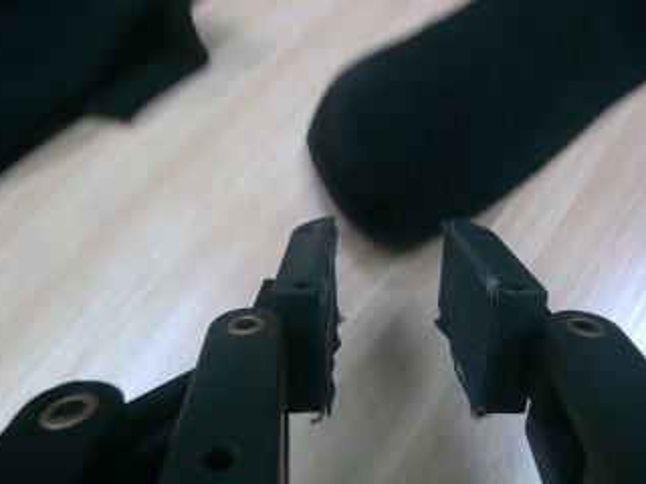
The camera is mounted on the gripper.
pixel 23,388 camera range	5 in
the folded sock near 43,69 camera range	7 in
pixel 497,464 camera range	4 in
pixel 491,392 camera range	3 in
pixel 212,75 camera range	7 in
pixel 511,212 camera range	5 in
